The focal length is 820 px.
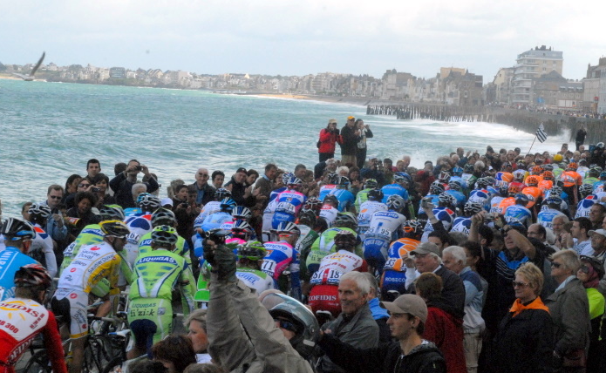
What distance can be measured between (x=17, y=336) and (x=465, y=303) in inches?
148

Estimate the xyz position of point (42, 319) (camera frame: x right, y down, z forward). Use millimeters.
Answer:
(-1716, 875, 5378)

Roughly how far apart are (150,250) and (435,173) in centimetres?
1372

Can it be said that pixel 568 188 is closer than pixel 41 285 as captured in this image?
No

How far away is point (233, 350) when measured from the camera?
450 cm

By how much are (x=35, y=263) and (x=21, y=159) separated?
38.8m

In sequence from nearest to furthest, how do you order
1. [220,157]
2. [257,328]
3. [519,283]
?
[257,328], [519,283], [220,157]

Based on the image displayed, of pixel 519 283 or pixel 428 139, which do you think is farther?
pixel 428 139

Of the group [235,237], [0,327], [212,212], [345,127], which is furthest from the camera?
[345,127]

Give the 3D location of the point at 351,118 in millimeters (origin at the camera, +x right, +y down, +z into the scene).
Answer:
(1253, -1756, 20962)

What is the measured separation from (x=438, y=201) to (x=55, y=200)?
5966mm

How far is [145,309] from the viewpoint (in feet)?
22.4

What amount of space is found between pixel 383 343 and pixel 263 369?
1.50 meters

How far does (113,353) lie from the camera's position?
7.70 m

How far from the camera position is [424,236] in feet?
33.1

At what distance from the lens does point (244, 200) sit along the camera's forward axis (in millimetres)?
14059

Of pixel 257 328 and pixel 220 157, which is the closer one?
pixel 257 328

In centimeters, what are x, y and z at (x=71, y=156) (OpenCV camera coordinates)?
(-1332, -173, 4719)

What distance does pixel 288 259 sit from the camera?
8393 mm

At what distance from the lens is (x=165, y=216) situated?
28.0 feet

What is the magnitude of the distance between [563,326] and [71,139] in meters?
53.4

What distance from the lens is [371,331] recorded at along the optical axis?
540 centimetres

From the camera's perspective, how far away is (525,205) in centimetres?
1358
